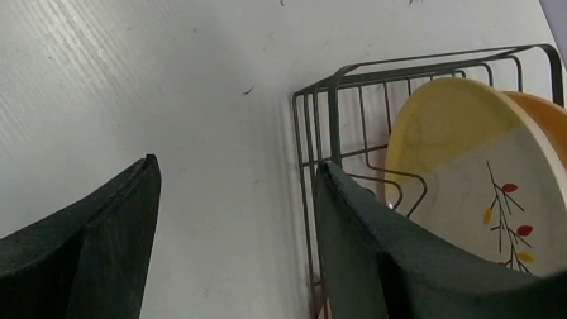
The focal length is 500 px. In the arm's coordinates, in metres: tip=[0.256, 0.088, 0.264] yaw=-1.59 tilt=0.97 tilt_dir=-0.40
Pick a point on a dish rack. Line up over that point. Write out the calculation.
Dish rack: pixel (343, 114)
Spot straight below the gripper: (90, 131)
Gap right in the image ≈ 0.233 m
Gap up in the image ≈ 0.014 m
Image right, in the arm's axes = (cos(yaw), sin(yaw)) = (cos(-1.59), sin(-1.59)) = (-0.019, -1.000)
Image up, in the arm's axes = (-sin(yaw), cos(yaw)) = (1.000, -0.019)
Move = gap right * image right + gap up * image up = 0.233 * (-0.019, -1.000) + 0.014 * (1.000, -0.019) = (0.010, -0.233) m
New position = tip + move = (0.256, 0.088) + (0.010, -0.233) = (0.266, -0.145) m
Distance to move = sqrt(0.010^2 + (-0.233)^2) = 0.233 m
Lined up already (within 0.02 m)? 0.233 >= 0.02, so no
